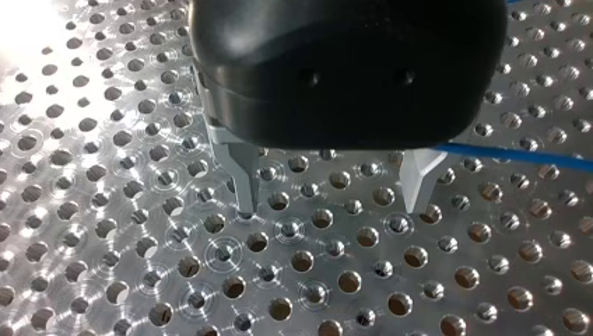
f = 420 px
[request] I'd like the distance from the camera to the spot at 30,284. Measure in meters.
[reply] 0.168 meters
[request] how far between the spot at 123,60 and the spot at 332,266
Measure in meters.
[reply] 0.152 meters
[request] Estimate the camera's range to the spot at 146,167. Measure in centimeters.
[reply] 19.2 centimeters
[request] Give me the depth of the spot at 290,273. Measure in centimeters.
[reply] 16.8 centimeters
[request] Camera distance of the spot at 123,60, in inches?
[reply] 8.7 inches
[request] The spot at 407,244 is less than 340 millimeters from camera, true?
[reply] yes
